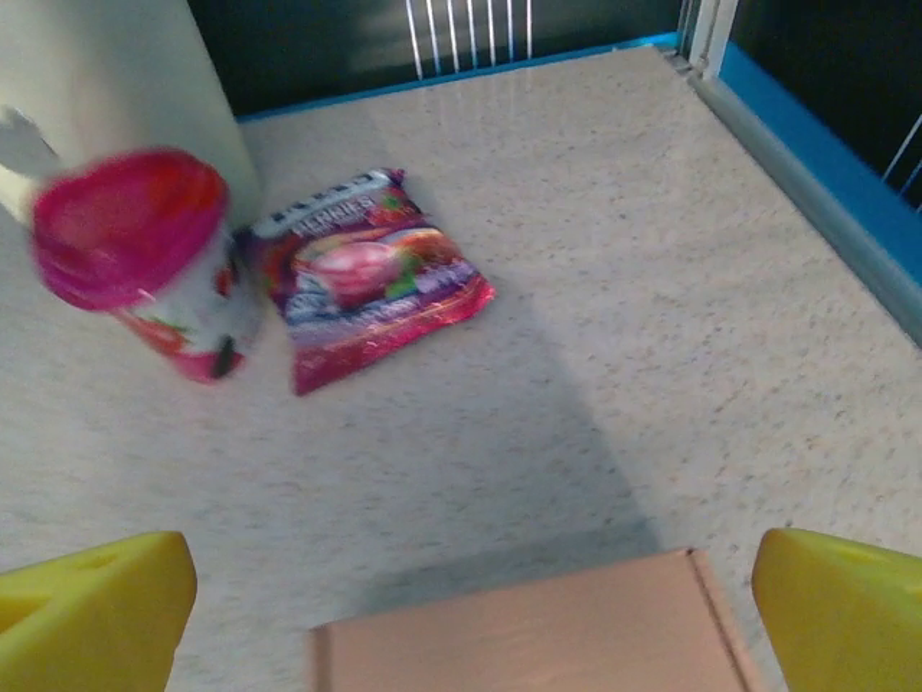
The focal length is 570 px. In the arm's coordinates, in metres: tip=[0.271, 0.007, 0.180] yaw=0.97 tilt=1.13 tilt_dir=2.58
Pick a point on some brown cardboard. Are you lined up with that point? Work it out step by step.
Brown cardboard: pixel (525, 635)
Where the gripper would land if lowered vertically: (507, 680)
Error right in the image ≈ 0.007 m
Error up in the image ≈ 0.015 m
Image right, in the arm's axes = (cos(yaw), sin(yaw)) = (cos(0.97), sin(0.97)) = (0.565, 0.825)
Image up, in the arm's axes = (-sin(yaw), cos(yaw)) = (-0.825, 0.565)
Move = error right × image right + error up × image up = 0.007 × (0.565, 0.825) + 0.015 × (-0.825, 0.565) = (-0.008, 0.014) m
Target = tip + move = (0.271, 0.007) + (-0.008, 0.014) = (0.263, 0.021) m
Length of the move = √((-0.008)² + 0.014²) = 0.016 m
Lined up (within 0.02 m)? 0.016 < 0.02, so yes
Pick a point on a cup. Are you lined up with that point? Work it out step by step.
Cup: pixel (137, 260)
Where the gripper would land if lowered vertically: (507, 680)
Error right in the image ≈ -0.153 m
Error up in the image ≈ 0.157 m
Image right, in the arm's axes = (cos(yaw), sin(yaw)) = (cos(0.97), sin(0.97)) = (0.565, 0.825)
Image up, in the arm's axes = (-sin(yaw), cos(yaw)) = (-0.825, 0.565)
Move = error right × image right + error up × image up = -0.153 × (0.565, 0.825) + 0.157 × (-0.825, 0.565) = (-0.216, -0.038) m
Target = tip + move = (0.271, 0.007) + (-0.216, -0.038) = (0.055, -0.031) m
Length of the move = √((-0.216)² + (-0.038)²) = 0.219 m
Lined up (within 0.02 m)? 0.219 ≥ 0.02, so no
